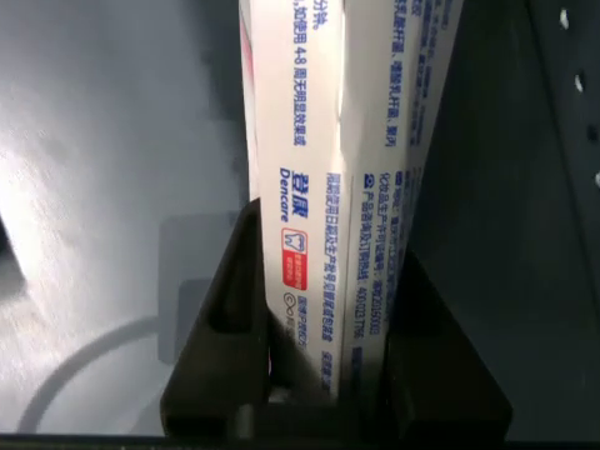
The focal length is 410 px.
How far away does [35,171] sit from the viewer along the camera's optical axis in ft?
0.439

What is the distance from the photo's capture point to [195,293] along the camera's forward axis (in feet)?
0.500

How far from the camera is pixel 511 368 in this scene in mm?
200

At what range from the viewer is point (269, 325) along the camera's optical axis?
87mm

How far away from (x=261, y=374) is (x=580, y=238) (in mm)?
194

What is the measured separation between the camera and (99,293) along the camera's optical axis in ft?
0.466

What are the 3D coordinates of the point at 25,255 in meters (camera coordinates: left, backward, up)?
(0.093, -0.134, -0.010)

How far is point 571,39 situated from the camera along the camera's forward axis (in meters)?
0.178

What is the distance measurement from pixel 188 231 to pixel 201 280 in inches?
0.75

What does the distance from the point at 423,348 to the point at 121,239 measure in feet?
0.360

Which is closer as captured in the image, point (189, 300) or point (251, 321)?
point (251, 321)

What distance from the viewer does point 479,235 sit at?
193mm

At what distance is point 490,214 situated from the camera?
194 millimetres

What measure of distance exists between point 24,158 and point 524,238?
0.211 meters

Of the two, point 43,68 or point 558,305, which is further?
point 558,305

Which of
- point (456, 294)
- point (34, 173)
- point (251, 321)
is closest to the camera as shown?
point (251, 321)

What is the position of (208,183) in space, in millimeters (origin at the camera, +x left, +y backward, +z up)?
(34, -153, 16)

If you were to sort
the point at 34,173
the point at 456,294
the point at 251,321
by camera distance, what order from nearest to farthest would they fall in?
the point at 251,321 → the point at 34,173 → the point at 456,294

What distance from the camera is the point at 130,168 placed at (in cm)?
14.4

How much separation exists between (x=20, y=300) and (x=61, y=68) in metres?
0.081

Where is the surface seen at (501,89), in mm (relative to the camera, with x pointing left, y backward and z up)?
(-93, -194, 63)

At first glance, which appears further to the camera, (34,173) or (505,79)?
(505,79)
